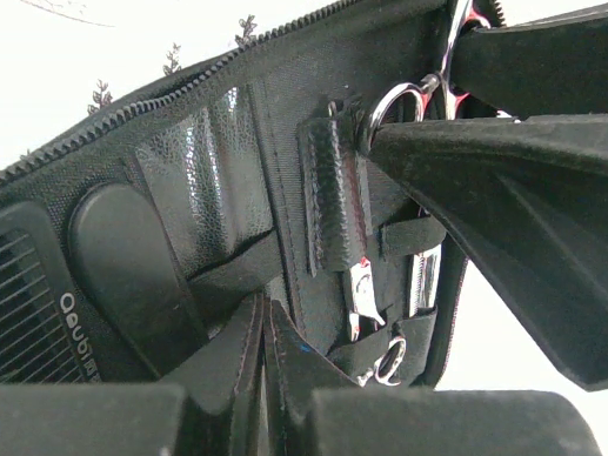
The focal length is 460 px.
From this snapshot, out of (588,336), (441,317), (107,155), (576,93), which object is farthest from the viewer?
(441,317)

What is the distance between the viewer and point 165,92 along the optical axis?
0.317 feet

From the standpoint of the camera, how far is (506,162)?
0.103 m

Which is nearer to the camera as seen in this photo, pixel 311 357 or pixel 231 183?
pixel 311 357

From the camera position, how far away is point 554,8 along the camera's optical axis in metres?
0.196

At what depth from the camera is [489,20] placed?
149mm

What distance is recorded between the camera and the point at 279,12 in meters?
0.113

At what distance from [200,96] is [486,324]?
0.292m

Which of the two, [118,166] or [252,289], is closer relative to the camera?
[118,166]

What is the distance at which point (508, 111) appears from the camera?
14.8 centimetres

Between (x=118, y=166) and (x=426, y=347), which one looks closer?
(x=118, y=166)

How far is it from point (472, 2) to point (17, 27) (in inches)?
4.72

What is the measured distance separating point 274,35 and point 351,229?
0.065 metres

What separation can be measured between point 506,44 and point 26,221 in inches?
5.11

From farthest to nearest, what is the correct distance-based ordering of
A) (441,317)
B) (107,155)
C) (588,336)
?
(441,317) > (588,336) > (107,155)

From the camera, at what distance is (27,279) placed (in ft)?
0.233

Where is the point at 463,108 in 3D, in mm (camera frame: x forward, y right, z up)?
(164, 54, 40)

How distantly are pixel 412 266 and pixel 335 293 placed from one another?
1.66 inches

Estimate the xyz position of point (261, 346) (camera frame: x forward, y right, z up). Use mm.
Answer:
(103, -10, -27)

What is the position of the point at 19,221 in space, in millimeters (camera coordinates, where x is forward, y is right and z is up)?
(67, -44, 1)

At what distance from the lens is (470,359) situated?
344 mm

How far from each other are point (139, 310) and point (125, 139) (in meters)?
0.037

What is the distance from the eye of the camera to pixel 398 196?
6.61 inches
